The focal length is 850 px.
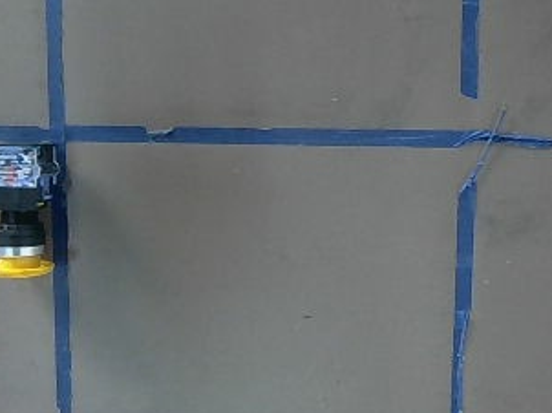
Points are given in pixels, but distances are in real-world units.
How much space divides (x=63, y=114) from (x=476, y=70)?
0.794ft

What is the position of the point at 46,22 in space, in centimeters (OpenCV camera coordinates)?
(-13.3, -10.7, 50.2)

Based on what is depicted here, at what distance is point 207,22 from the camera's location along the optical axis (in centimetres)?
48.7

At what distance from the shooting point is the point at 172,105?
0.498 m

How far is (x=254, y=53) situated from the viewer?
48.5 cm

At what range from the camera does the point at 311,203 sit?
0.494 meters

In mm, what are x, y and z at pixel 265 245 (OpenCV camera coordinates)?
(-6, 23, 502)

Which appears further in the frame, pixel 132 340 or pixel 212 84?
pixel 132 340

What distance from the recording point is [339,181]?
0.489 meters

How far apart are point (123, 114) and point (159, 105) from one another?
0.074 ft

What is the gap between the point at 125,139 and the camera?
1.659ft

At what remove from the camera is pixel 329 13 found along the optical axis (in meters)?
0.475

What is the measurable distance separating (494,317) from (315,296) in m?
0.105

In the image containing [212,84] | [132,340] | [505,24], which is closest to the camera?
[505,24]

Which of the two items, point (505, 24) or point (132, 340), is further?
point (132, 340)

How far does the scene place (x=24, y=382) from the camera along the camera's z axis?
540 millimetres

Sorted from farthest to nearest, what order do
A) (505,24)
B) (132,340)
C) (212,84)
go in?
1. (132,340)
2. (212,84)
3. (505,24)

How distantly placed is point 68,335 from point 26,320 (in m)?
0.028

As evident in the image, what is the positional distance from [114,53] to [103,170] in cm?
6.9

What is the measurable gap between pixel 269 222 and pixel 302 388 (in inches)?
4.04

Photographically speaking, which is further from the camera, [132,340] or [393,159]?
[132,340]

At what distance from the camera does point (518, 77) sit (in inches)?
18.29

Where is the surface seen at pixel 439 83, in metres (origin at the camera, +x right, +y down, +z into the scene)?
(0.092, -0.070, 0.472)
